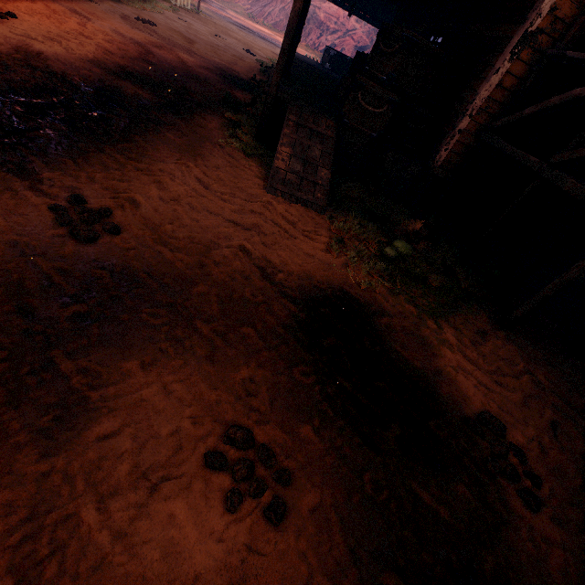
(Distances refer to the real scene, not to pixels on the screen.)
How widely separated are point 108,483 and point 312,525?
124 cm

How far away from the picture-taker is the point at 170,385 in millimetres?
2143

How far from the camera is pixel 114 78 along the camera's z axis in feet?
19.8

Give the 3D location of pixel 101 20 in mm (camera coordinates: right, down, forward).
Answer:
(-5844, -8338, 8969)

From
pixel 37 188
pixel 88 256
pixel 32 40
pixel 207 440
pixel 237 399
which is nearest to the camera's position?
pixel 207 440

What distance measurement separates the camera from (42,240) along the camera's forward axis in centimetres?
261

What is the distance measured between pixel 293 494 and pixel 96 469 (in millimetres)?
1208

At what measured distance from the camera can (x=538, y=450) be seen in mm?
3031

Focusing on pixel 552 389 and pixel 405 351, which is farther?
pixel 552 389

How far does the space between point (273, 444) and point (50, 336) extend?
1.76 meters

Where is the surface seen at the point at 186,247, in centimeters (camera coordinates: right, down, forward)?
(-118, -50, 324)

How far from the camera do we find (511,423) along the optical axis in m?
3.18

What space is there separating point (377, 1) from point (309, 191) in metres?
13.9

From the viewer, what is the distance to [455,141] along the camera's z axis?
246 inches

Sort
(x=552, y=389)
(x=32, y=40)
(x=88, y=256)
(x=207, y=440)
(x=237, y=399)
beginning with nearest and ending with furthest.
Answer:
1. (x=207, y=440)
2. (x=237, y=399)
3. (x=88, y=256)
4. (x=552, y=389)
5. (x=32, y=40)

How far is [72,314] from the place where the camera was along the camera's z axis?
2.24 m

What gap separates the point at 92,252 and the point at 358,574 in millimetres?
3216

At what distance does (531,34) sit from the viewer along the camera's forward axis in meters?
5.09

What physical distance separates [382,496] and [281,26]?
53.5m

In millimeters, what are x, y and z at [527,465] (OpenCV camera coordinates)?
(2290, 1685, 2846)

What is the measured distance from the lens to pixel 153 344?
7.58 ft

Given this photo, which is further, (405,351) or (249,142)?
(249,142)

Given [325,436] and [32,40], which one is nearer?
[325,436]
